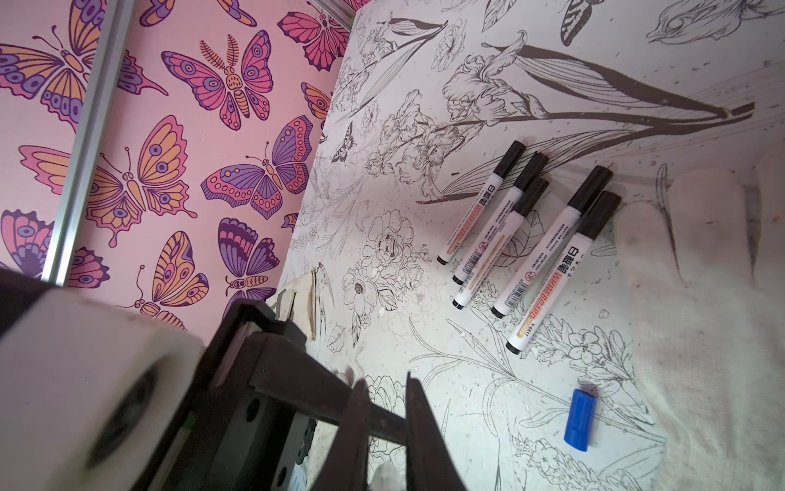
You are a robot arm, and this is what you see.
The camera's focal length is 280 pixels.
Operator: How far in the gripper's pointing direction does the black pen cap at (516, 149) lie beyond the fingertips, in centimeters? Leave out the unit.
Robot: 21.1
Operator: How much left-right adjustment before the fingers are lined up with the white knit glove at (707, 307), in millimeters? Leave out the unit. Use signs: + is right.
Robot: 190
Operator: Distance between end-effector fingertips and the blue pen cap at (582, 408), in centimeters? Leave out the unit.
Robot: 17.6
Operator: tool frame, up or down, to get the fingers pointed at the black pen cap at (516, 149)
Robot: up
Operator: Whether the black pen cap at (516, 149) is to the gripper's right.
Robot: Yep.
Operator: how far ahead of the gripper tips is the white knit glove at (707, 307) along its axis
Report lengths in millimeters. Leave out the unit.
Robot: 68
